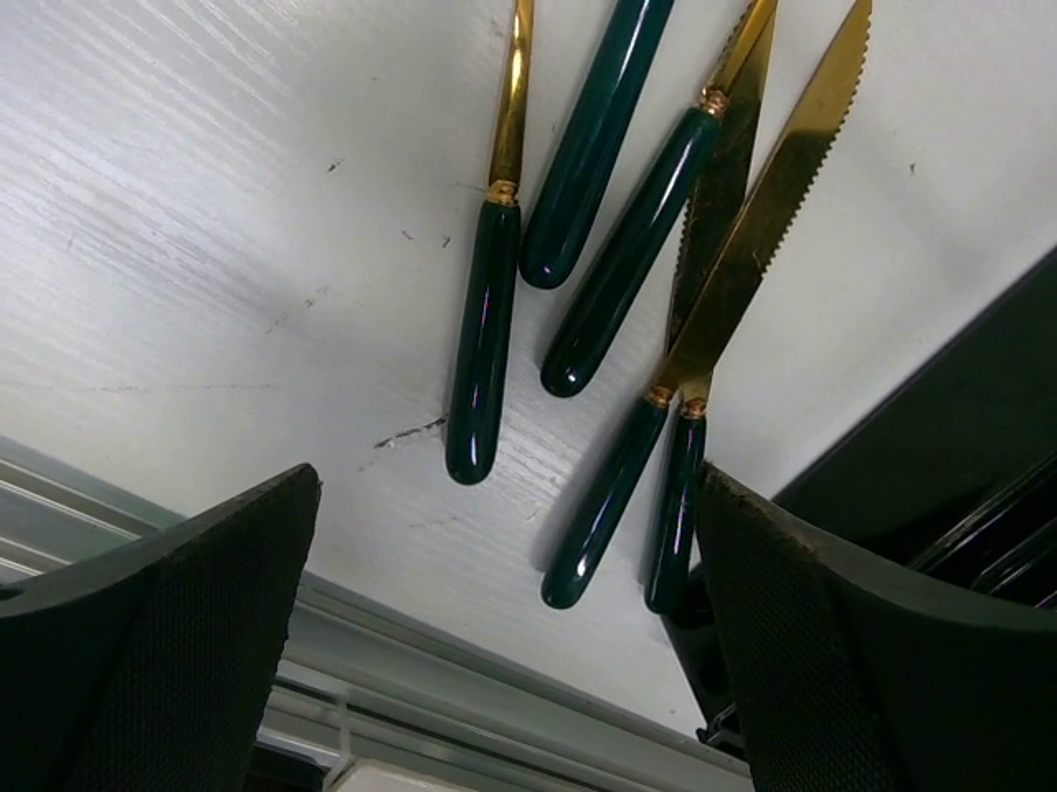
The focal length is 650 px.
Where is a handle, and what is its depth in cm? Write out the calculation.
Location: (582, 169)
Endpoints: (566, 129), (618, 149)
Size in the image = √((618 - 566)² + (149 - 129)²) = 56 px
Actual size ≈ 1.3 cm
Distance = focal length × actual size / size in the image = 650 × 1.3 / 56 = 15.1 cm
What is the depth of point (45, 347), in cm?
16.2
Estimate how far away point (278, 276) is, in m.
0.163
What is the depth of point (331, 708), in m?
0.266
